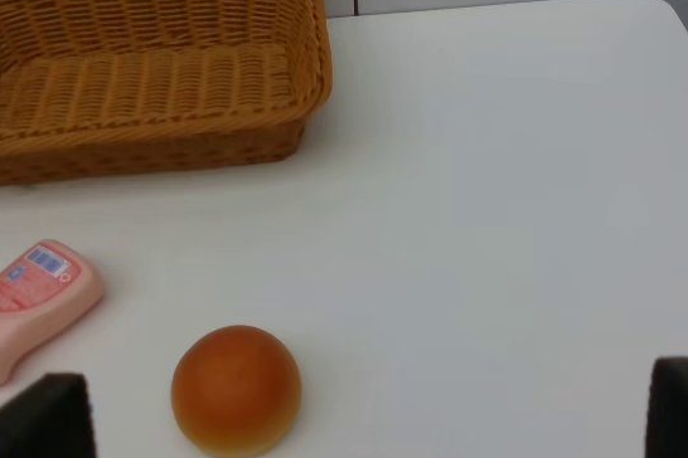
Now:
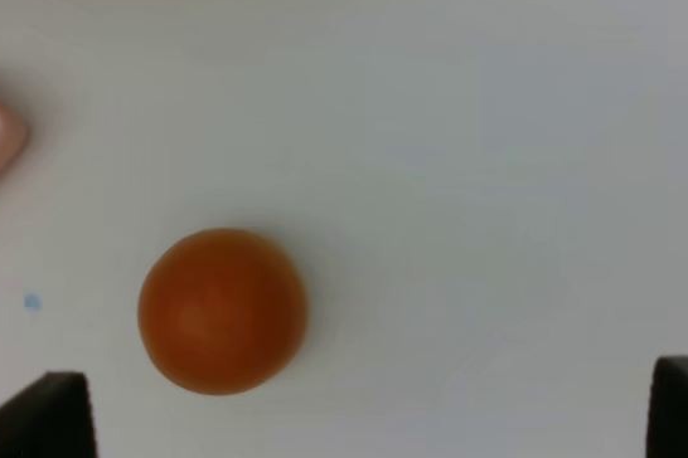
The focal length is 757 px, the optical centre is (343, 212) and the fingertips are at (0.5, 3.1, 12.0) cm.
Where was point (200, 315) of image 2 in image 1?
[221, 370]
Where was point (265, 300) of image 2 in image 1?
[268, 361]
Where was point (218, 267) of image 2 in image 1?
[235, 339]
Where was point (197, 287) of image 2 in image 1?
[218, 351]
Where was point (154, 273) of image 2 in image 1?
[186, 354]
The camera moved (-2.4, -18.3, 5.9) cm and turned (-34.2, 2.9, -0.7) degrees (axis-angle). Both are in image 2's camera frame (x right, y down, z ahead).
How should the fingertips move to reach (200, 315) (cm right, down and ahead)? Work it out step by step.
Same point in image 1: (221, 370)
Lens distortion: small
Corrected for the turn = (221, 370) rotated by (34.2, -2.9, 0.7) degrees = (173, -103)
Disparity in y = -103 - 315 = -418 px
Pixels from centre = -103 - 212 = -315 px
Depth = (focal length · move down - pixels from centre · move ahead) / disparity = (757 · (-18.3) - (-315) · 5.9) / (-418) = (-13853.1 - (-1858.5)) / (-418) = -11994.6 / (-418) = 28.7 cm
Right of the camera = (x - centre x) · depth / focal length = (200 - 343) · 28.7 / 757 = -5.4 cm
Down from the camera = (y - centre y) · depth / focal length = (315 - 212) · 28.7 / 757 = 3.9 cm
From the fingertips = (right, down, depth) - fingertips = (-5.4, 3.9, 28.7) - (0.5, 3.1, 12.0) = (-5.9, 0.8, 16.7) cm
Between the fingers? no
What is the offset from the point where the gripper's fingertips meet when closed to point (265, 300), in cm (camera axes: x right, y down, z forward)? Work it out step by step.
Same point in image 1: (268, 361)
Lens distortion: small
Corrected for the turn = (268, 361) rotated by (34.2, -2.9, 0.7) degrees = (223, -112)
Disparity in y = -112 - 300 = -412 px
Pixels from centre = -112 - 212 = -324 px
Depth = (focal length · move down - pixels from centre · move ahead) / disparity = (757 · (-18.3) - (-324) · 5.9) / (-412) = (-13853.1 - (-1911.6)) / (-412) = -11941.5 / (-412) = 29.0 cm
Right of the camera = (x - centre x) · depth / focal length = (265 - 343) · 29.0 / 757 = -3.0 cm
Down from the camera = (y - centre y) · depth / focal length = (300 - 212) · 29.0 / 757 = 3.4 cm
From the fingertips = (right, down, depth) - fingertips = (-3.0, 3.4, 29.0) - (0.5, 3.1, 12.0) = (-3.5, 0.3, 17.0) cm
Between the fingers? no
